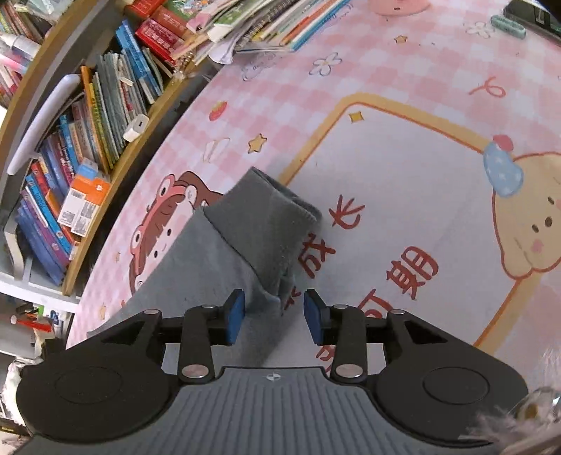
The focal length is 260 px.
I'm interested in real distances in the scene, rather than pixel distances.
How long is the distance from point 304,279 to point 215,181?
166 mm

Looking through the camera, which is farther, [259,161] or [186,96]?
[186,96]

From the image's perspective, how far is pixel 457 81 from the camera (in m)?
0.149

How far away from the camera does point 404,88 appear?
0.180 m

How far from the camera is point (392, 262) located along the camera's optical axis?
0.492ft

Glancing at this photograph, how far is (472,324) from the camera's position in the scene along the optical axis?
0.351 feet

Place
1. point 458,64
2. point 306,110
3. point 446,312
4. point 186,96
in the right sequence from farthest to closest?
point 186,96 > point 306,110 > point 458,64 > point 446,312

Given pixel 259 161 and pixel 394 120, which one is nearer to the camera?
pixel 394 120

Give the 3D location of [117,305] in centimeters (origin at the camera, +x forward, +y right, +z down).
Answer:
(36.0, -24.8, 11.8)

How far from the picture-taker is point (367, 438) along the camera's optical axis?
0.035 m

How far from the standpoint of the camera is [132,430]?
3.4 cm

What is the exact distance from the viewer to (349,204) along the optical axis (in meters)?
0.182

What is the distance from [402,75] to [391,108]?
46mm

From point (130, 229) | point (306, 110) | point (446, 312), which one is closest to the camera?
point (446, 312)

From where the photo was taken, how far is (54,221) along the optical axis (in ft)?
1.524

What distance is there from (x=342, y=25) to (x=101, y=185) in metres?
0.517

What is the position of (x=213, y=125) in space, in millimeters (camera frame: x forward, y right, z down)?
(346, -82, -154)

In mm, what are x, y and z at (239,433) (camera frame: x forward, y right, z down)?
(38, -6, 37)

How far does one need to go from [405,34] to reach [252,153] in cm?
22.3

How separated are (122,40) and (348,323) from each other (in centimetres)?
60.2

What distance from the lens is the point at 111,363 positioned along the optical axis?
0.052 metres

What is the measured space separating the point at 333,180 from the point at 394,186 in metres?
0.049

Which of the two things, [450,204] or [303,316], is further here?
[303,316]
